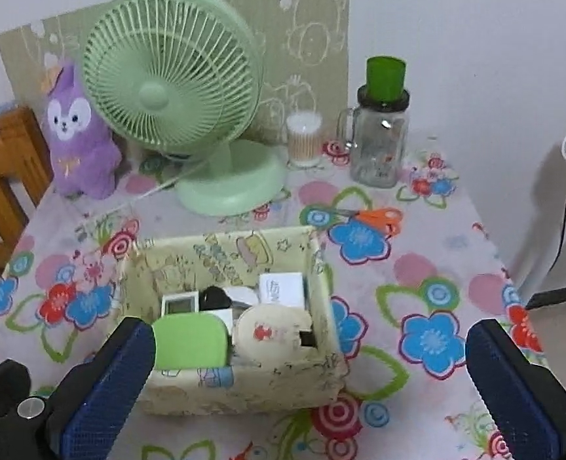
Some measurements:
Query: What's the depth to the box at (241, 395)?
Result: 32 centimetres
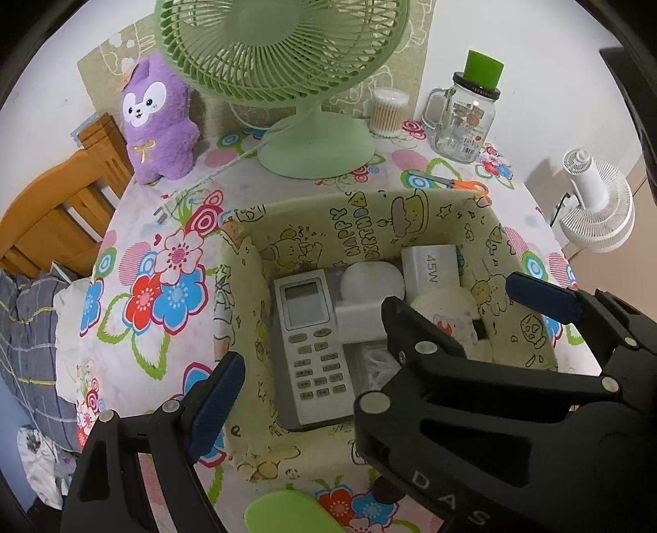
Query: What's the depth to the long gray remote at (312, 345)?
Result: 19 centimetres
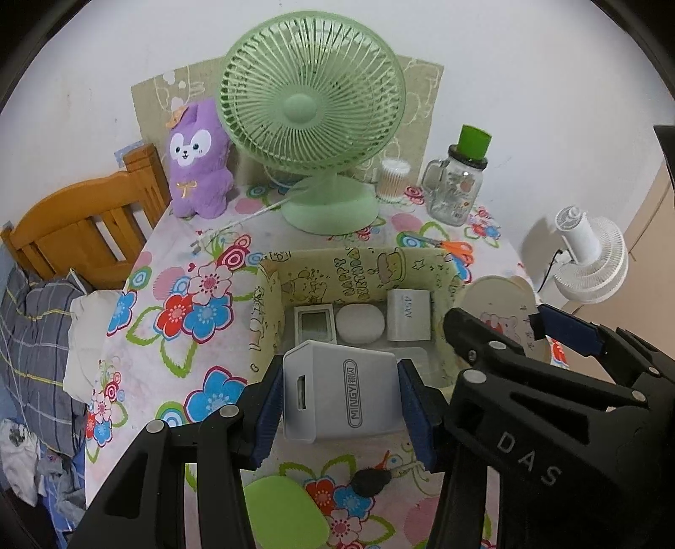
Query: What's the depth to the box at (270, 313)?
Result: 23 centimetres
